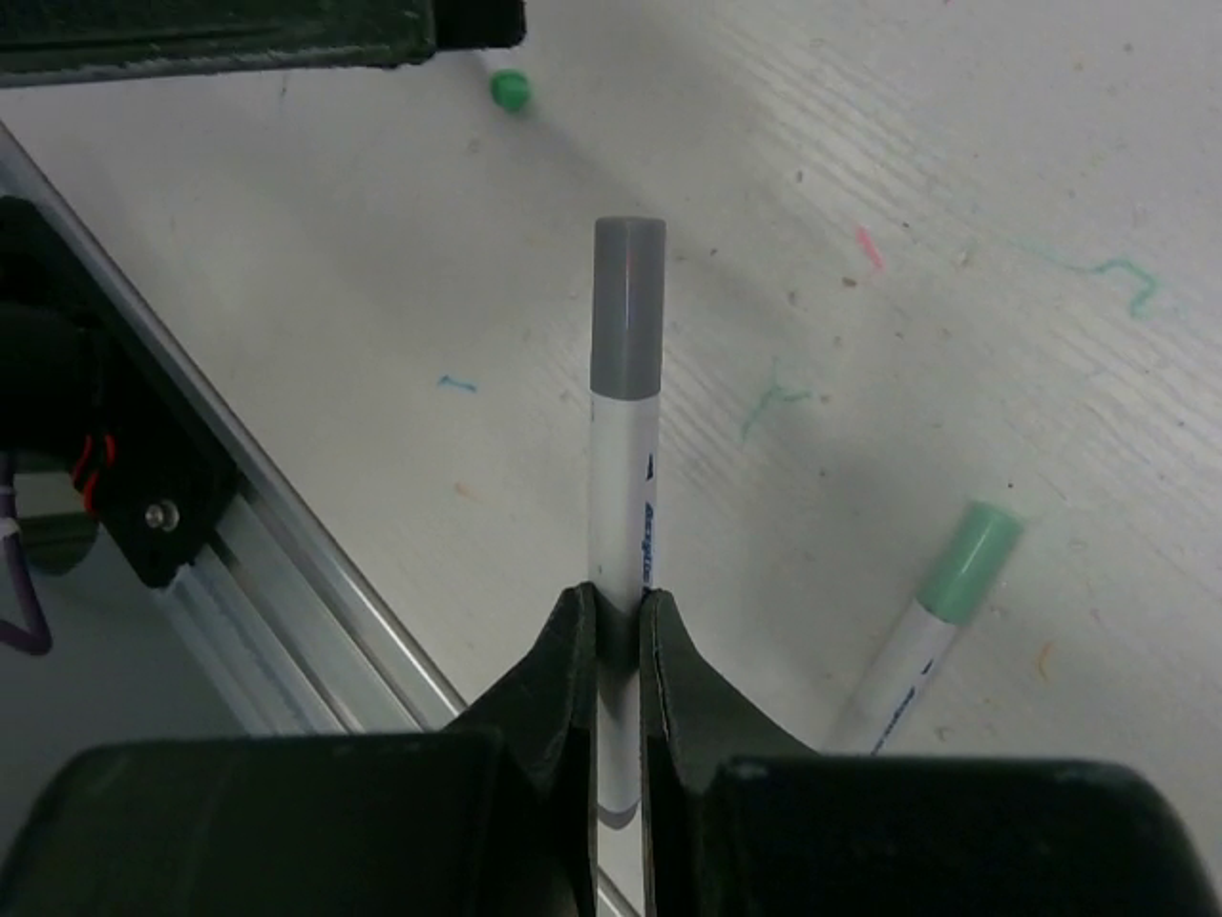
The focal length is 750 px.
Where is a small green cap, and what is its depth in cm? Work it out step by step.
Pixel: (969, 564)
Opposite edges: (938, 616), (1002, 510)
Size in the image = √((1002 - 938)² + (616 - 510)²) = 124 px
True size ≈ 3.1 cm
Depth = focal length · true size / size in the image = 750 · 3.1 / 124 = 18.8 cm
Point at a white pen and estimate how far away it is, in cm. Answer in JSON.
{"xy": [631, 247], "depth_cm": 12.4}
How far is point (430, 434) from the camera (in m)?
0.266
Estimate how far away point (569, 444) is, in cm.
24.2
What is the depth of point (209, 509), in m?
0.301
